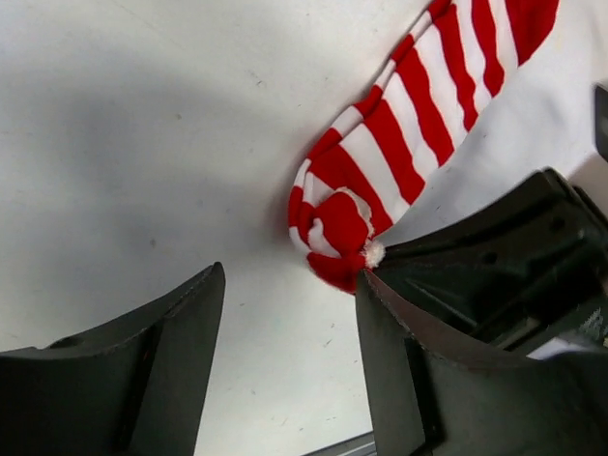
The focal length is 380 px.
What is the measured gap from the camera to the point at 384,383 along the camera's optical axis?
98mm

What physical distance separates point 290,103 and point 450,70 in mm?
98

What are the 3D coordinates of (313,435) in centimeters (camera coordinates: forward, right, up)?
(30.0, 0.8, -16.6)

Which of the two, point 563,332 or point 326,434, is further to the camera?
point 326,434

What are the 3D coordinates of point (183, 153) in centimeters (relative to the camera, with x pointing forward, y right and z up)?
(14.5, -4.6, 2.9)

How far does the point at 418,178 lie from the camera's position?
0.211 m

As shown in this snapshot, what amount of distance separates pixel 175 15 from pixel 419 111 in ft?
0.418

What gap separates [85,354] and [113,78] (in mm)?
95

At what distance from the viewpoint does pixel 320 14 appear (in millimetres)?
156

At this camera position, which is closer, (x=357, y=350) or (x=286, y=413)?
(x=286, y=413)

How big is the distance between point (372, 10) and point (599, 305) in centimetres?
17.3

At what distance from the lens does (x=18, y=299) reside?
131 millimetres

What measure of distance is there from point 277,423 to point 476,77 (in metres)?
0.255

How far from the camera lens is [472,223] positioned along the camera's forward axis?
206 mm

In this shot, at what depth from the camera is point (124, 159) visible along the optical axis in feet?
0.438

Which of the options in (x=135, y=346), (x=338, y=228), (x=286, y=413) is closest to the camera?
(x=135, y=346)

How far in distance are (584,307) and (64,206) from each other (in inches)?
8.82

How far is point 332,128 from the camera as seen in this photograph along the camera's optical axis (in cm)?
17.5

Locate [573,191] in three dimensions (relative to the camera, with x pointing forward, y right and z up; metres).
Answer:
(0.188, 0.135, 0.018)

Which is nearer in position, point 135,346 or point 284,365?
point 135,346

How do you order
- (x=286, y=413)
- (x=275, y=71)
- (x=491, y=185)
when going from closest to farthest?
(x=275, y=71), (x=286, y=413), (x=491, y=185)

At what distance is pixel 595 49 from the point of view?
0.325m

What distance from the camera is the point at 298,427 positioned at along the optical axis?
28.0 centimetres
